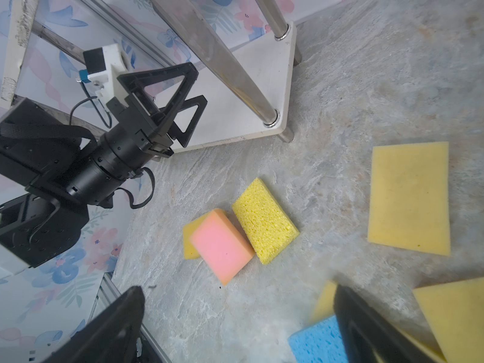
The blue sponge @ column 315, row 343 stays put; to reach it, must the pale sponge @ column 223, row 247 move farther from the camera or closer to it?
Answer: closer
Given that the blue sponge @ column 315, row 343 won't move, must the pale sponge @ column 223, row 247 go left or right to reach it?
Answer: right
which way from the bright yellow sponge @ column 271, row 231 is the gripper in the image, left or right?
Answer: left
If someone slid the blue sponge @ column 315, row 343 over to the bright yellow sponge @ column 271, row 231, would it travel up or down in the frame?
Answer: up
Tell me if the pale sponge @ column 223, row 247 is up or down from the blue sponge @ column 315, row 343 in this photo.
Answer: up
